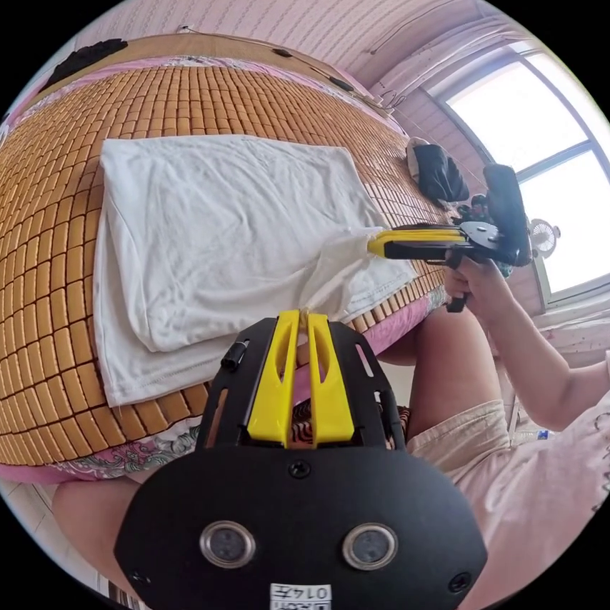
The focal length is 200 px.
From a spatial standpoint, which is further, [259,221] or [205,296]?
[259,221]

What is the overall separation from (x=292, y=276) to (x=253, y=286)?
54 millimetres

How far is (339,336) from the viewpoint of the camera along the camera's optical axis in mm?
101

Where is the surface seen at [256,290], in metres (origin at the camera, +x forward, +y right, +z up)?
(0.227, -0.055, 0.017)

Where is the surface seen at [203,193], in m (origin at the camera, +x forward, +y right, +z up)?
(0.216, -0.129, 0.143)

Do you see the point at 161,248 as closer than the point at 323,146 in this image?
Yes

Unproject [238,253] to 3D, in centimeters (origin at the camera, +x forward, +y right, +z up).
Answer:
(22.6, -7.9, 6.1)

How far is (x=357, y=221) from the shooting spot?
13.96 inches

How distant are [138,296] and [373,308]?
1.040 feet

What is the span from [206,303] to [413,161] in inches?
36.17

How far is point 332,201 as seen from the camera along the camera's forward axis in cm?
33.6

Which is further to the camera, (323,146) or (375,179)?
(375,179)

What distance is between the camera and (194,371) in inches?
6.71

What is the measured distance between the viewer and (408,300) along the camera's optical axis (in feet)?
1.256

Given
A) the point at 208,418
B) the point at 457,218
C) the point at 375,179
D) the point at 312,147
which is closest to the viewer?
the point at 208,418

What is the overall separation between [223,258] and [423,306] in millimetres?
439

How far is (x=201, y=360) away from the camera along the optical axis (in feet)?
0.581

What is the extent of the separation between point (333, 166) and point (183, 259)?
0.355 meters

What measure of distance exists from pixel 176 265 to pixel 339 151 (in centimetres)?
42.9

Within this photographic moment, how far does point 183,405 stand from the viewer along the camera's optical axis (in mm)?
160

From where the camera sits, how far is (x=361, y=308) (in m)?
0.299

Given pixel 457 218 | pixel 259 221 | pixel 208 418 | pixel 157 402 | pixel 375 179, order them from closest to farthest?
pixel 208 418, pixel 157 402, pixel 259 221, pixel 375 179, pixel 457 218

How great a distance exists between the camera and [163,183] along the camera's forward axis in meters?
0.187
